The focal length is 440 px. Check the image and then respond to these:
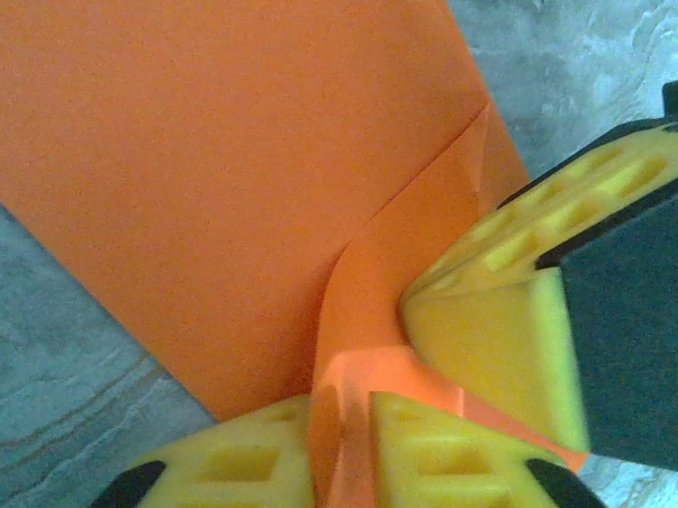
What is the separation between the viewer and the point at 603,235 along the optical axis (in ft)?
0.213

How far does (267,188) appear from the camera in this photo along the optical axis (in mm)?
86

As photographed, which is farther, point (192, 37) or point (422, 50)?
point (422, 50)

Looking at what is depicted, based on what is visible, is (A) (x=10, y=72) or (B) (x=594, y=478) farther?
(B) (x=594, y=478)

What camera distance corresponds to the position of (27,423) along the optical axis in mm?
70

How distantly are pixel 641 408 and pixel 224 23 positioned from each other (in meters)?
0.098

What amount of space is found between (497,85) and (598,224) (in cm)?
6.1

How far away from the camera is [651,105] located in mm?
151

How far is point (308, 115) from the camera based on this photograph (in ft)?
0.295

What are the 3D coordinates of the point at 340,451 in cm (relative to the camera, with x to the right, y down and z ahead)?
(0.0, 4.1, 9.1)

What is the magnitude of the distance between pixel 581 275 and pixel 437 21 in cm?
7.1

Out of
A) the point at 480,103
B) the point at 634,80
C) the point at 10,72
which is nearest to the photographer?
the point at 10,72

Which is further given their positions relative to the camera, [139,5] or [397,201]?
[397,201]

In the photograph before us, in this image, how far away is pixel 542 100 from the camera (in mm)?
124

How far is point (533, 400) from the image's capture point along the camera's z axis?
0.256 feet

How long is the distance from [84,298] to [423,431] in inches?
2.37

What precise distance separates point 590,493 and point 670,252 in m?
0.035

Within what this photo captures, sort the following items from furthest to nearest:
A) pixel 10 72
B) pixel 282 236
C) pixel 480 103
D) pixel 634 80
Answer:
pixel 634 80 → pixel 480 103 → pixel 282 236 → pixel 10 72

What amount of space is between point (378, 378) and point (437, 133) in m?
0.059

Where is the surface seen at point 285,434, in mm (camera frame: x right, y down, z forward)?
(-9, 30, 72)

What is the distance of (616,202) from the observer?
0.237 ft

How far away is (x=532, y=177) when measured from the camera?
0.124m

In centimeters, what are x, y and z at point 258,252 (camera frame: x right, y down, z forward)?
(-1.6, 0.0, 8.6)
